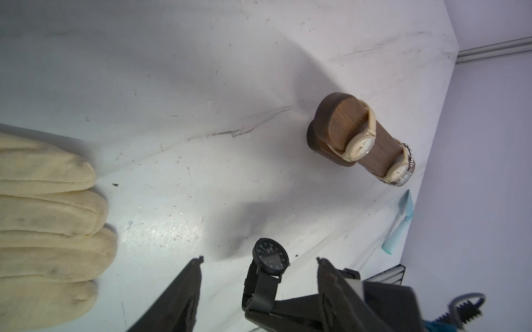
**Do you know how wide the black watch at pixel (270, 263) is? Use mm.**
Around 35 millimetres.

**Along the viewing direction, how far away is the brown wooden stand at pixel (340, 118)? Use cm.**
Around 18.4 centimetres.

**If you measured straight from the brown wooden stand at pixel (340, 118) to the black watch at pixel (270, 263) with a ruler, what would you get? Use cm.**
Around 15.5 centimetres.

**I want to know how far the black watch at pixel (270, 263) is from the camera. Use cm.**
Around 19.2 centimetres.

